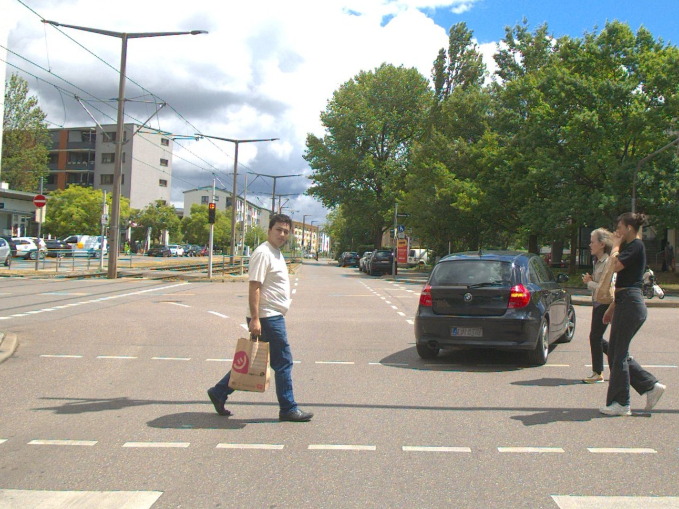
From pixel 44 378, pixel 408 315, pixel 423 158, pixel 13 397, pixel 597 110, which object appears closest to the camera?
pixel 13 397

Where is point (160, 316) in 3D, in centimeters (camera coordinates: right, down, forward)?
(-362, 120, 1592)

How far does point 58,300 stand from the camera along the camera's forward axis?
2044cm

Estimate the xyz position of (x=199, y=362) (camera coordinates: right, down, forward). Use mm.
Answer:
(-1736, 1280, 9706)

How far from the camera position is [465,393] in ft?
25.8

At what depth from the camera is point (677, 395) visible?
6.83 metres

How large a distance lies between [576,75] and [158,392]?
3395cm

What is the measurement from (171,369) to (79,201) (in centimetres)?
6453

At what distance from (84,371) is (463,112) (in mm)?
41606

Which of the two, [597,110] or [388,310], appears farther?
[597,110]

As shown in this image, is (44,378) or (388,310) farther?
(388,310)

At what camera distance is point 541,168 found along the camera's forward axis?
115 ft

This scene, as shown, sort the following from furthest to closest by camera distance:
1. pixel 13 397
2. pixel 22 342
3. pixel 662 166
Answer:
1. pixel 662 166
2. pixel 22 342
3. pixel 13 397

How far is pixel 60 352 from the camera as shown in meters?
10.6

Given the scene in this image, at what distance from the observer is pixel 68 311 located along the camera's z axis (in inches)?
666

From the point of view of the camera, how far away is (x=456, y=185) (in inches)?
1695

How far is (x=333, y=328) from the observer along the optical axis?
46.1 feet

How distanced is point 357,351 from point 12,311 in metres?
9.34

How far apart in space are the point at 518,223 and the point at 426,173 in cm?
1025

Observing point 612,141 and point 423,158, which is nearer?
point 612,141

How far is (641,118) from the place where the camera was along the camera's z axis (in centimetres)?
3278

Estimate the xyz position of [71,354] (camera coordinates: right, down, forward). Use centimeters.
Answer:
(-347, 124, 1027)

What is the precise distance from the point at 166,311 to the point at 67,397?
9733mm
